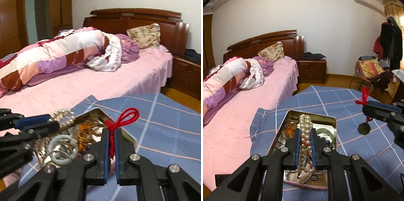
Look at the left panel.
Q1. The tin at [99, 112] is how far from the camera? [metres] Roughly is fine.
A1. I'd estimate 0.34 m.

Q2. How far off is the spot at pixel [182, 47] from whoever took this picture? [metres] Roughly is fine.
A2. Looks like 1.32 m.

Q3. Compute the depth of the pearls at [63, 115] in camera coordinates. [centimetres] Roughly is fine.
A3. Somewhere near 19 cm.

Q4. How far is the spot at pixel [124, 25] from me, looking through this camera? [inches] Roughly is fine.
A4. About 70 in from the camera.

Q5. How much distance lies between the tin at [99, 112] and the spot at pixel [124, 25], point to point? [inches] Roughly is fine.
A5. Looks like 75 in.

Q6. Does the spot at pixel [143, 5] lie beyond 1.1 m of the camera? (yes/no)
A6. Yes

